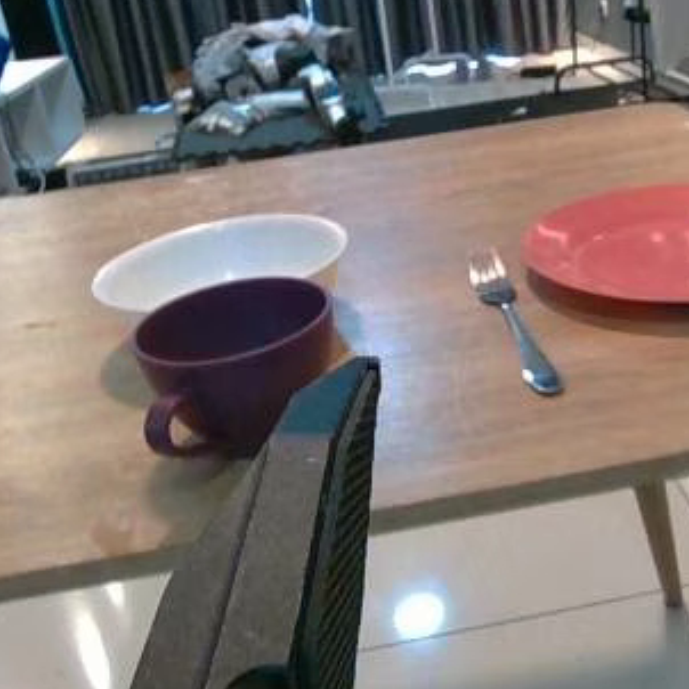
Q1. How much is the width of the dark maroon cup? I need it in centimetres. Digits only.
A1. 8.3

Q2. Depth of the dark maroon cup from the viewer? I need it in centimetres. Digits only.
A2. 40.7

